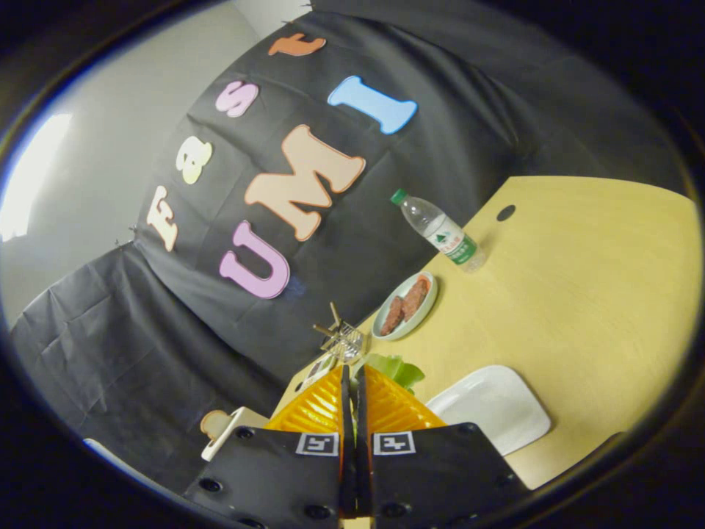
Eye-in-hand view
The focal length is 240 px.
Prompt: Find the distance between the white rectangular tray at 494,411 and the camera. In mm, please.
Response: 166

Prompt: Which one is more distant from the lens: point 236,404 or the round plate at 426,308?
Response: point 236,404

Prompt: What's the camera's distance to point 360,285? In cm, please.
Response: 87

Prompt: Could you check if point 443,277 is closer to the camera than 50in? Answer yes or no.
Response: Yes.

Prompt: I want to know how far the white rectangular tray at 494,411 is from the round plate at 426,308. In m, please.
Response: 0.30

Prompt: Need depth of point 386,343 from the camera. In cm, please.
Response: 53

